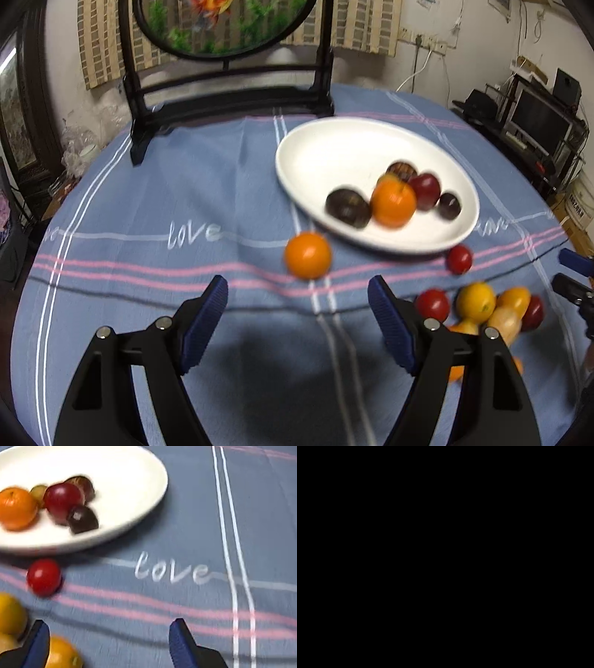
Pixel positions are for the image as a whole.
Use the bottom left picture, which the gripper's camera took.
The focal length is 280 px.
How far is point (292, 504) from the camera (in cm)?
28.9
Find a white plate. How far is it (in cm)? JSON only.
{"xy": [114, 473], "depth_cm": 35.3}
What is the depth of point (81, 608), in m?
0.215
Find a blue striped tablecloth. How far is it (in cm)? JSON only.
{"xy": [273, 531], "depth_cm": 25.9}
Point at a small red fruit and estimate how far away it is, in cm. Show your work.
Location: (43, 577)
Edges: (44, 559), (44, 598)
Span in pixels = 598 - 559 = 39 px
True span ≈ 3.2 cm
Distance from the camera = focal length · true span / span in pixels = 280 · 3.2 / 39 = 23.0 cm
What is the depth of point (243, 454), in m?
0.380
